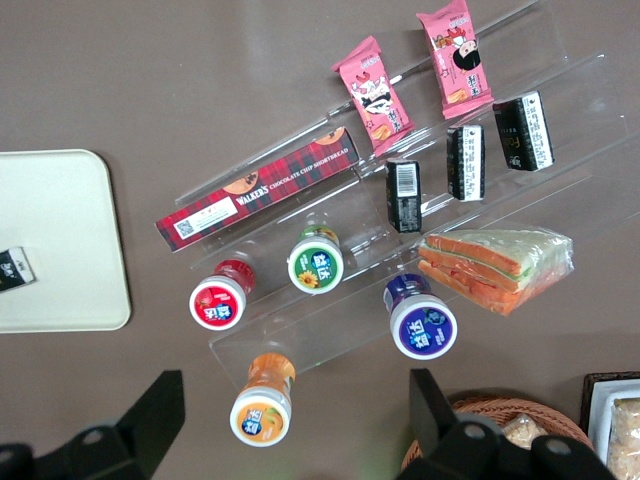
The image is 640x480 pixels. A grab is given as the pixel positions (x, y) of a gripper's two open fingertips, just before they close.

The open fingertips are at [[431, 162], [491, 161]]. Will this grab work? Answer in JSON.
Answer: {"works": true}

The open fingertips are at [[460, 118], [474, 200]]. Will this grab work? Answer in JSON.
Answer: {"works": false, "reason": "blocked"}

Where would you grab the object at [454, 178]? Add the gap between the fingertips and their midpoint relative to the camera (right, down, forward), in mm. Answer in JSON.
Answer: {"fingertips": [[432, 171], [490, 157]], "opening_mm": 62, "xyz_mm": [146, -81, 409]}

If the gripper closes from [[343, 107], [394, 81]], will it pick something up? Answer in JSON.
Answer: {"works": true}

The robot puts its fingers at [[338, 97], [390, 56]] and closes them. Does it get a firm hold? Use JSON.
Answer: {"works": true}

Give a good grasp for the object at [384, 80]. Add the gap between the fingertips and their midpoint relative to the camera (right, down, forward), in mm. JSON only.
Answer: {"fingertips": [[350, 117], [391, 75]], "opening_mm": 69, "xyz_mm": [56, -175, 466]}

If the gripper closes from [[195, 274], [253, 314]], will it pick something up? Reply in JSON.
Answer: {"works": true}

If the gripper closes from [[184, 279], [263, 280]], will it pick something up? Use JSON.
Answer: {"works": true}

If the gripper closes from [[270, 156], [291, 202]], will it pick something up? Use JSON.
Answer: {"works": true}

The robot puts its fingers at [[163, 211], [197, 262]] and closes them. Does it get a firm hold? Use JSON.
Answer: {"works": false, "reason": "off_balance"}

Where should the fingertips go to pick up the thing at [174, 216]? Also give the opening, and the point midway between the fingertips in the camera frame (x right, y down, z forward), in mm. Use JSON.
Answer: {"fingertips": [[247, 165], [272, 213]], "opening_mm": 62, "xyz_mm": [-75, -60, 450]}

